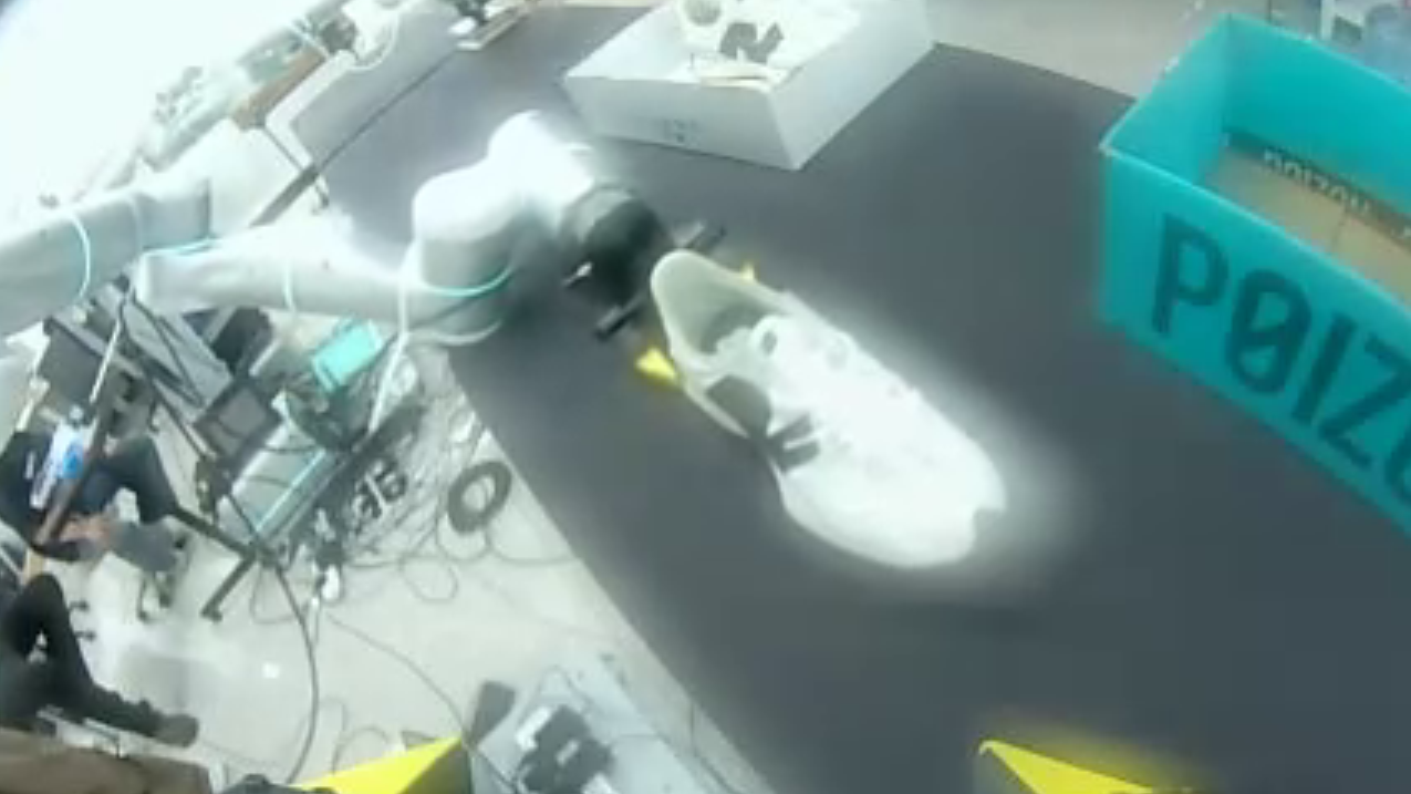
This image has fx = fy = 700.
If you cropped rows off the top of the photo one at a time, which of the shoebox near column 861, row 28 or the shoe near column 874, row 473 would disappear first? the shoebox
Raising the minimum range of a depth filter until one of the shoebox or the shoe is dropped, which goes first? the shoe
